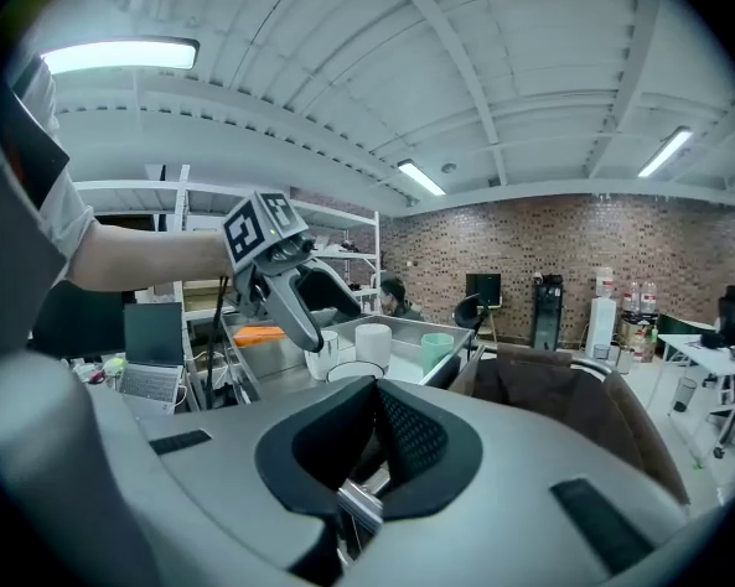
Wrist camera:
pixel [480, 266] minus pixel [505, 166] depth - 79 cm.
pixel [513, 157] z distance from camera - 173 cm.
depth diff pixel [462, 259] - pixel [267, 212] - 278 cm.
